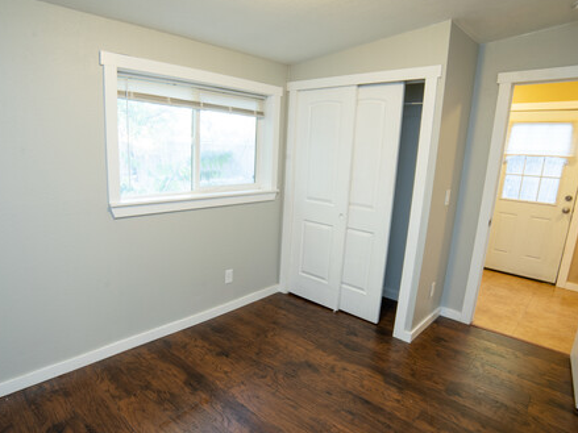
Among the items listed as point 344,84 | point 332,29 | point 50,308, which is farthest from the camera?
point 344,84

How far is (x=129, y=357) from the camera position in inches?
88.4

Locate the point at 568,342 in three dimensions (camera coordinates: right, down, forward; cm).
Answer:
(221, 102, 300)

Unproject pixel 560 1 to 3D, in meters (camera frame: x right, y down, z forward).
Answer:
(1.50, -1.21, 2.14)

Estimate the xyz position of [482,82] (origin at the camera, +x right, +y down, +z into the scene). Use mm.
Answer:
(1491, -1052, 2900)

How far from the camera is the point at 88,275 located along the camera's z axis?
2054 millimetres

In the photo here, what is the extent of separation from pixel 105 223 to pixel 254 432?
60.1 inches

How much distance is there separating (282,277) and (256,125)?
153 cm

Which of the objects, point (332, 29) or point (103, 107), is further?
point (332, 29)

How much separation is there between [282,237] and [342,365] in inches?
55.0

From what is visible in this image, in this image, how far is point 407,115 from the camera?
332cm

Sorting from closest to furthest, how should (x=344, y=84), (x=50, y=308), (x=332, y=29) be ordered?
(x=50, y=308) < (x=332, y=29) < (x=344, y=84)

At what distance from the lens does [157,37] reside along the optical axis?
2.19 meters

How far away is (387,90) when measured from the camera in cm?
270

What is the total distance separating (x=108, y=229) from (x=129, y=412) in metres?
1.10

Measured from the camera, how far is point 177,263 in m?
2.56

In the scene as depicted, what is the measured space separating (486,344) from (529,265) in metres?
2.13

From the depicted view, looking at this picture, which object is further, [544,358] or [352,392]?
[544,358]

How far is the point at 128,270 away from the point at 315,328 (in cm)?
158

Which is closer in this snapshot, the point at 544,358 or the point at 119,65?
the point at 119,65

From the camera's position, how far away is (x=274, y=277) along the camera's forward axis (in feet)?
11.5

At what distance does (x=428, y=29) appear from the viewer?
240 centimetres

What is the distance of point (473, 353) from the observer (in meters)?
2.70
